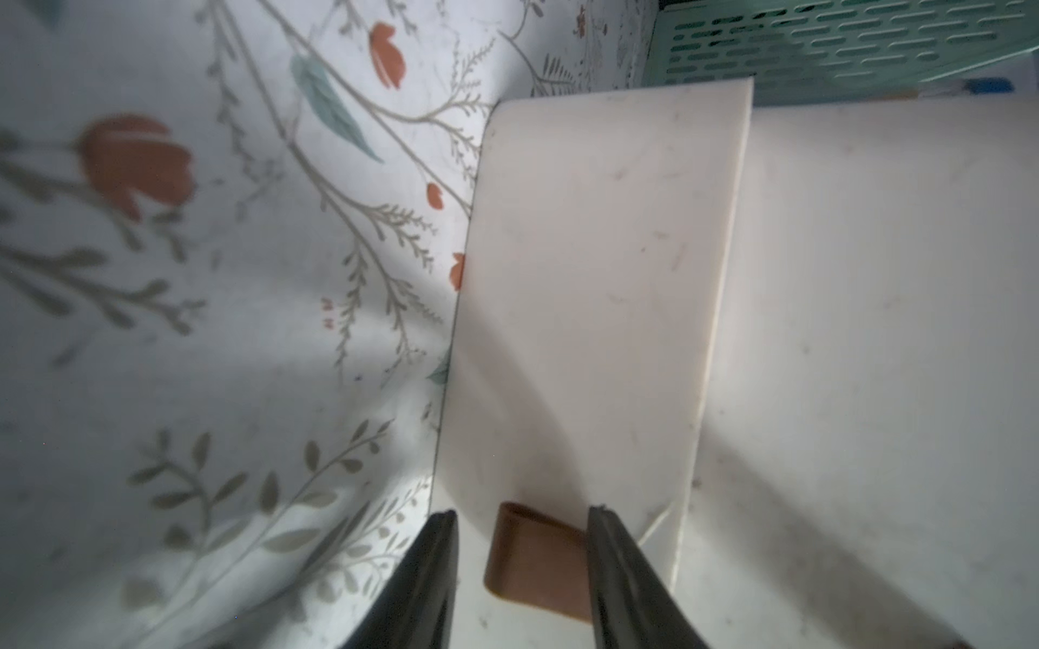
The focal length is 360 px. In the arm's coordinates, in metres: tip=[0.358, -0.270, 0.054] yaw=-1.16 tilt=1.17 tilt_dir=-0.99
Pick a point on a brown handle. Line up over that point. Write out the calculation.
Brown handle: pixel (533, 561)
Going straight down, the gripper lands at: (510, 526)
Error right in the picture: about 0.000 m
Error up in the picture: about -0.009 m
Picture right, in the arm's axes = (cos(yaw), sin(yaw)) = (cos(-1.16), sin(-1.16)) = (0.399, -0.917)
Picture up, in the arm's axes = (-sin(yaw), cos(yaw)) = (0.917, 0.399)
Move = error right * picture right + error up * picture up = 0.000 * (0.399, -0.917) + (-0.009) * (0.917, 0.399) = (-0.008, -0.004) m
Goal = tip + move = (0.358, -0.270) + (-0.008, -0.004) = (0.350, -0.274) m
Distance to move = sqrt((-0.008)^2 + (-0.004)^2) = 0.009 m
Already lined up (within 0.02 m)? 0.009 < 0.02, so yes
